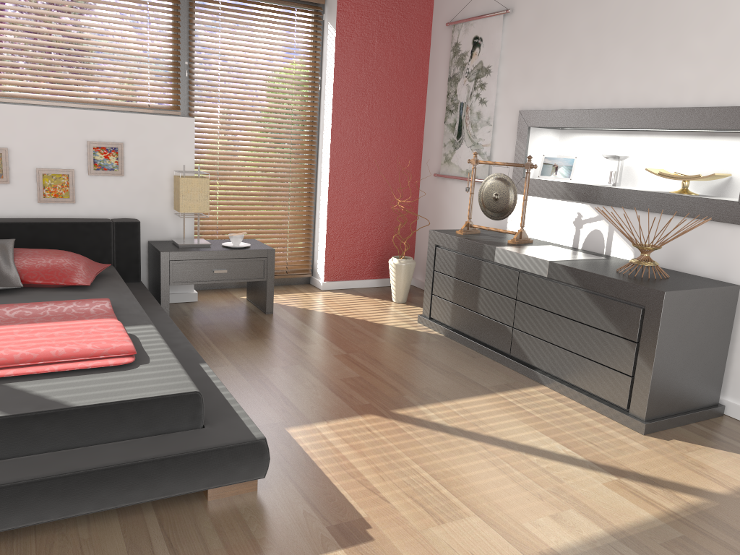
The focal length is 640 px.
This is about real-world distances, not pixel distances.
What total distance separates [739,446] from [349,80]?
132 inches

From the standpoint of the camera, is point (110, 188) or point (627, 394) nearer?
point (627, 394)

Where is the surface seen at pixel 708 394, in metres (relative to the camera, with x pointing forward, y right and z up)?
(2.85, 1.51, -0.52)

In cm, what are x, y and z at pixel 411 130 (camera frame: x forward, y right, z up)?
(495, 32, 114)

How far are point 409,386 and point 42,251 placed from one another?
2011 mm

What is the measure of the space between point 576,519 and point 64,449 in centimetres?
157

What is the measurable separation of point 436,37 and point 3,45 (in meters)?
2.87

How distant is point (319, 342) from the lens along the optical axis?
11.8 feet

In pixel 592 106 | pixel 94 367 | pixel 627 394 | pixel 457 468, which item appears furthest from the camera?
pixel 592 106

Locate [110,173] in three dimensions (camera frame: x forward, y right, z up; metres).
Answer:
(3.89, -1.58, 0.63)

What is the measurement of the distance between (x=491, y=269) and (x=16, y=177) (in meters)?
2.74

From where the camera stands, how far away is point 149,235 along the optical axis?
4085 mm

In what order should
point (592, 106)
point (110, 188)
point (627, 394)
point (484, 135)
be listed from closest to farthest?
point (627, 394)
point (592, 106)
point (110, 188)
point (484, 135)

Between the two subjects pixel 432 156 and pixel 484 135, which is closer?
pixel 484 135

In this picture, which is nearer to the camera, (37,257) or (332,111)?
(37,257)

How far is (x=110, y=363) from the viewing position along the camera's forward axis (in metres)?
2.18

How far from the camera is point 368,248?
499cm

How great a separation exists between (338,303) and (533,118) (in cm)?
178

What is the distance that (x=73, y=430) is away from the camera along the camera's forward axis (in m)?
1.87

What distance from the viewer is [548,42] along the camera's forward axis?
12.5ft

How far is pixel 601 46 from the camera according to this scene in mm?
3469

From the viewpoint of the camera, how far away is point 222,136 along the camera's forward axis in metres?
4.46

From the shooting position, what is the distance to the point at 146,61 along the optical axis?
411 cm
